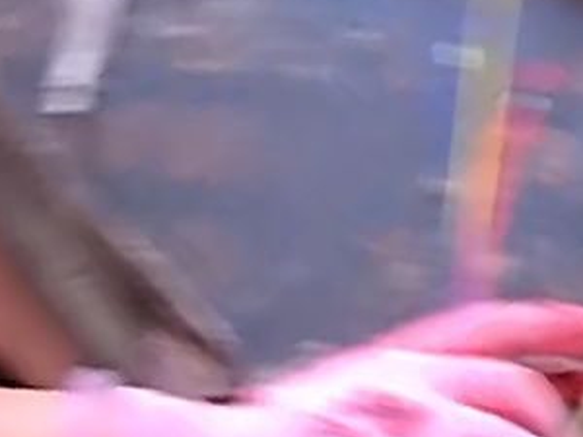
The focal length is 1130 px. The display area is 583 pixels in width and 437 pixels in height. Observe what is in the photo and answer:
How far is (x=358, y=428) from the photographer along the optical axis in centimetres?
34.5

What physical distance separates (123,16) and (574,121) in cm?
18.2

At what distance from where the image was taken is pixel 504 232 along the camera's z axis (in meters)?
0.421

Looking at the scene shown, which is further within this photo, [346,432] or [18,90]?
[18,90]

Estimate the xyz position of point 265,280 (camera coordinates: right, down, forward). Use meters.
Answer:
(-0.010, 0.023, 0.423)

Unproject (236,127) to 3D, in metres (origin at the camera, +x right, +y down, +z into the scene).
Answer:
(-0.022, -0.036, 0.449)

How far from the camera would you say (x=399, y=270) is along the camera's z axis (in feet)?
1.381

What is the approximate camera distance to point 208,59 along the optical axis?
459 mm

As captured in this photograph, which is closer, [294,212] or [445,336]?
[445,336]

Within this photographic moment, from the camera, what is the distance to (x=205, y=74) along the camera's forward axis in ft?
1.498

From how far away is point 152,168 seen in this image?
0.443 metres

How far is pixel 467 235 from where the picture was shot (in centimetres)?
42.1

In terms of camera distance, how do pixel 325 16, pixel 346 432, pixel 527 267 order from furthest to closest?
1. pixel 325 16
2. pixel 527 267
3. pixel 346 432

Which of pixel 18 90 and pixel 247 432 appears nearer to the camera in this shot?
pixel 247 432

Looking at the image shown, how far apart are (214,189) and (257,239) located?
2.8cm

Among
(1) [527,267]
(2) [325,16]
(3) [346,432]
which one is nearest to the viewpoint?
(3) [346,432]

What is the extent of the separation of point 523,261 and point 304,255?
8.2 cm

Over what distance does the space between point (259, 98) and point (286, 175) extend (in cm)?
3.6

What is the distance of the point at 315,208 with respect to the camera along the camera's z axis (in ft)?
1.420

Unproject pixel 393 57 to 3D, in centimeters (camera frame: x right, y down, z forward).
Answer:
(4.1, -6.4, 45.6)

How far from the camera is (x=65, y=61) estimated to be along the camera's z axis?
45.2cm

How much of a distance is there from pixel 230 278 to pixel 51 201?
0.077 m
